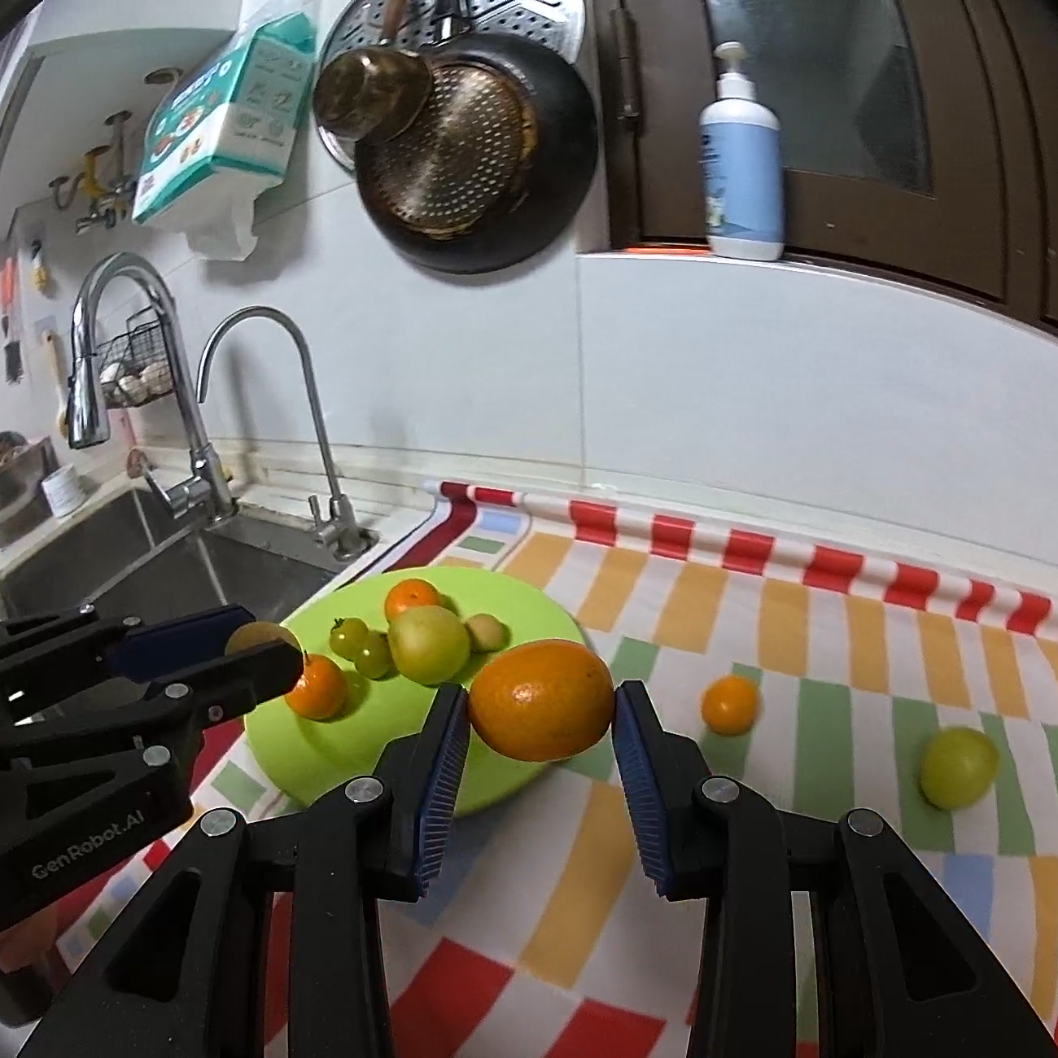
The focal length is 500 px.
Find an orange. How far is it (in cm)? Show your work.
Pixel: (544, 699)
Edge pixels: (541, 640), (541, 761)
Size in pixels = 761 - 640 = 121 px
Real size ~ 2.8 cm
Distance from the camera = focal length * real size / size in pixels = 500 * 2.8 / 121 = 11.6 cm
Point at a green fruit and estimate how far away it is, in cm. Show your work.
Pixel: (426, 637)
Edge pixels: (391, 653), (469, 635)
Size in pixels = sqrt((469 - 391)**2 + (653 - 635)**2) = 80 px
Real size ~ 4.8 cm
Distance from the camera = focal length * real size / size in pixels = 500 * 4.8 / 80 = 30.0 cm
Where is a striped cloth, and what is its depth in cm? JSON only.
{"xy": [539, 946], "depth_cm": 17.2}
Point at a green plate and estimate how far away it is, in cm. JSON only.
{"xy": [309, 758], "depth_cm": 24.7}
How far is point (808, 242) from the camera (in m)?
0.311
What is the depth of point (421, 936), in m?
0.176
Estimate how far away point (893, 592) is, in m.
0.342
